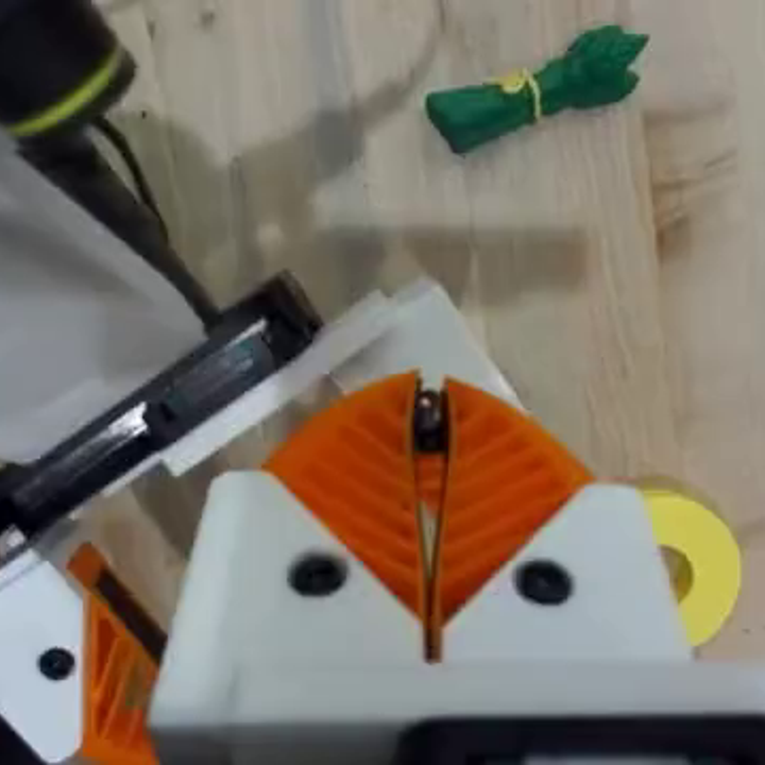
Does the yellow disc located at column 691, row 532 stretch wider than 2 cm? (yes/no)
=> yes
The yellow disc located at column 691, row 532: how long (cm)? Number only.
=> 7.3
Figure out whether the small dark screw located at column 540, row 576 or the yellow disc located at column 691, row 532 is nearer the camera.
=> small dark screw
